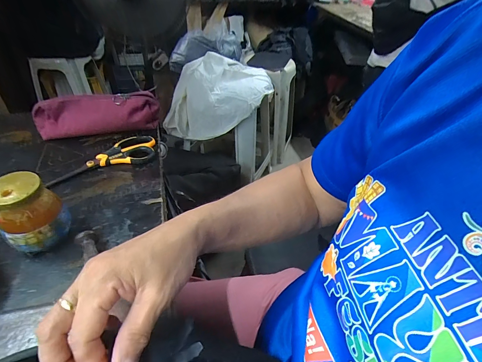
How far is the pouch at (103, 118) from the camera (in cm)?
56.0
